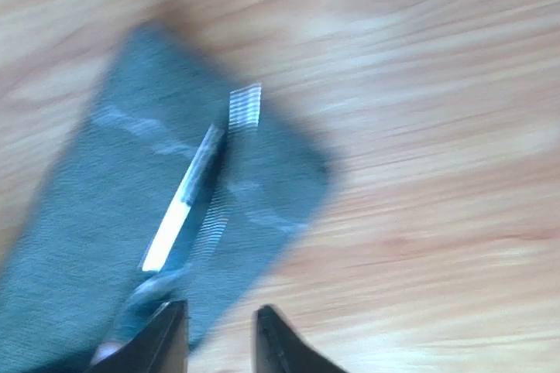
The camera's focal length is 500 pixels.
<question>Suppose you drive the end effector forward by 0.1 metres. Would you still come up short of the silver utensil at <180, 219>? (yes/no)</question>
<answer>no</answer>
<question>How far is the silver utensil at <180, 219> displaced sideways from the gripper fingers?</question>
<answer>Roughly 0.015 metres left.</answer>
<question>How far is the case at <81, 272> from the end of the gripper fingers?</question>
<answer>I'd put it at 0.075 metres.</answer>
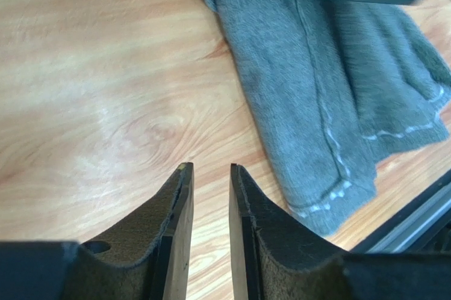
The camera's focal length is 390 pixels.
<question>Suppose you drive the end effector forward by 0.05 metres. Would you still come up short of the napkin at <311, 86>? (yes/no)</question>
<answer>yes</answer>
<question>How far is the metal rail at <447, 195> displaced sideways from the gripper fingers?</question>
<answer>Roughly 0.276 metres right.</answer>
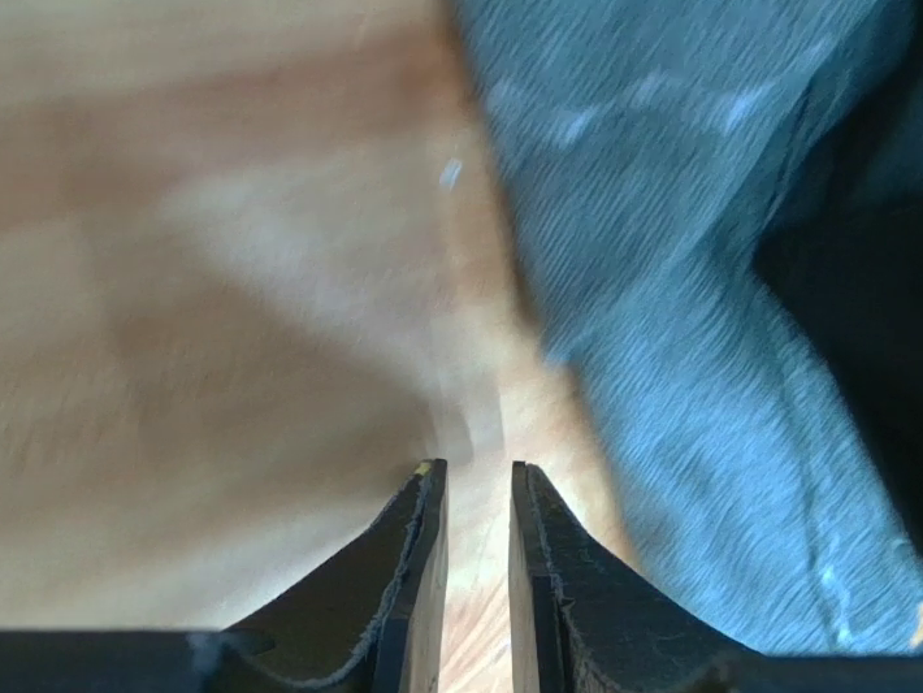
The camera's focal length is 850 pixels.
<question>Suppose you drive the end effector forward by 0.052 metres. Would you still come up short of the napkin at <694, 429>? (yes/no)</question>
<answer>no</answer>
<question>How far is the napkin at <694, 429> displaced sideways from the gripper fingers?</question>
<answer>Roughly 0.046 metres right.</answer>
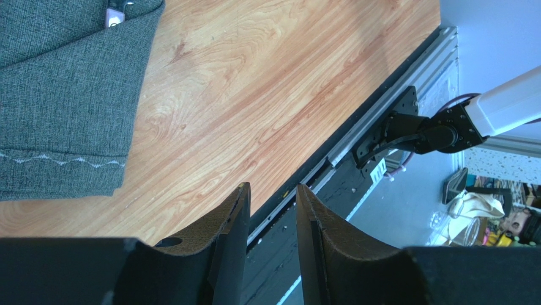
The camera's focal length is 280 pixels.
<question>Suppose you drive the end effector forward by 0.05 metres. Would you still come up short of the napkin at <63, 95>? (yes/no)</question>
<answer>yes</answer>
<question>How far is the napkin at <63, 95> displaced sideways from the gripper fingers?</question>
<answer>Roughly 0.144 metres left.</answer>
